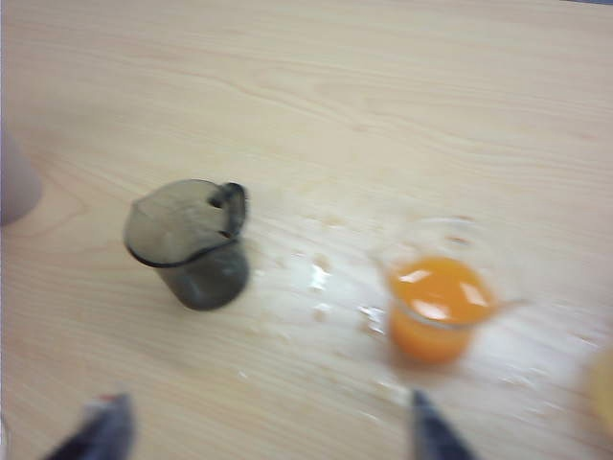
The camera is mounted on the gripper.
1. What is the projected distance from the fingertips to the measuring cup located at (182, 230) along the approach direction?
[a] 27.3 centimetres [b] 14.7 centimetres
b
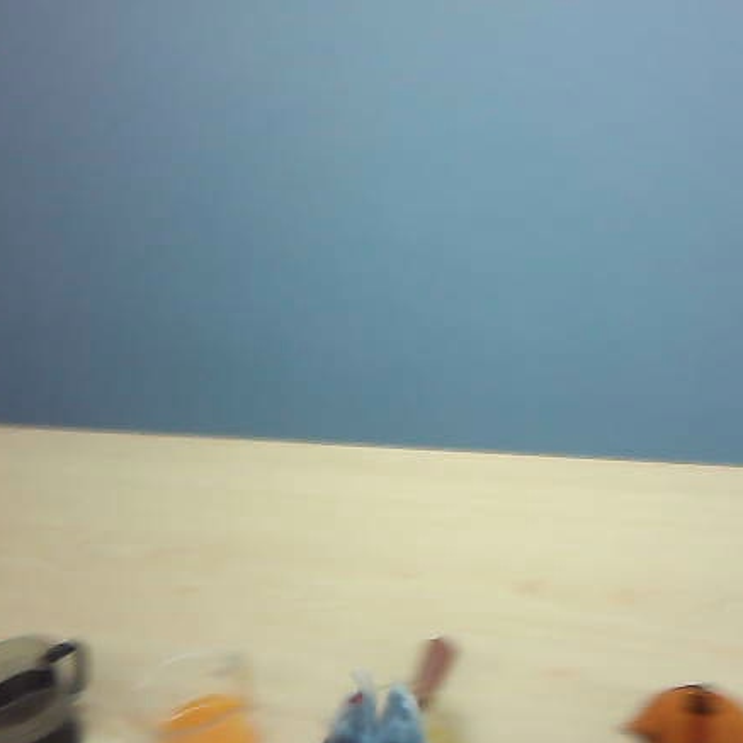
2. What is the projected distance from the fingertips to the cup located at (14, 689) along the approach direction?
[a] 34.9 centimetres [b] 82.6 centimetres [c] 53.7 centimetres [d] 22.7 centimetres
d
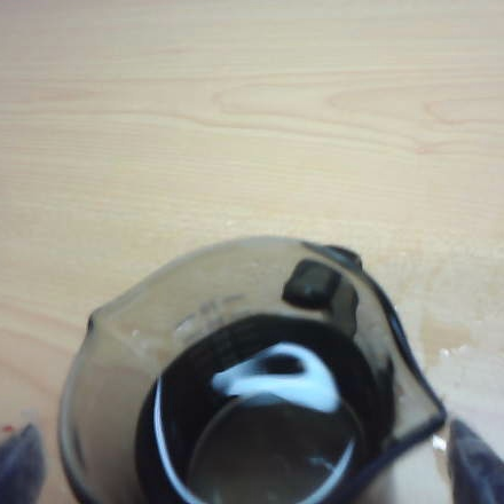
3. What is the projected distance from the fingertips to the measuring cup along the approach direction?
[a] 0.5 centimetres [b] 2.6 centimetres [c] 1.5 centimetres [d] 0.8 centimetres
b
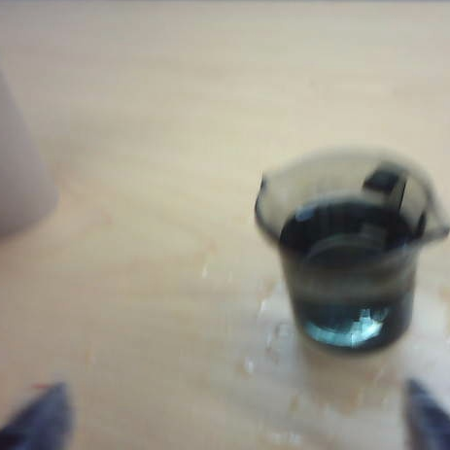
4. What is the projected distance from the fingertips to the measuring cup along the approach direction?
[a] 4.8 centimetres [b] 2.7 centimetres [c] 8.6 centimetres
c
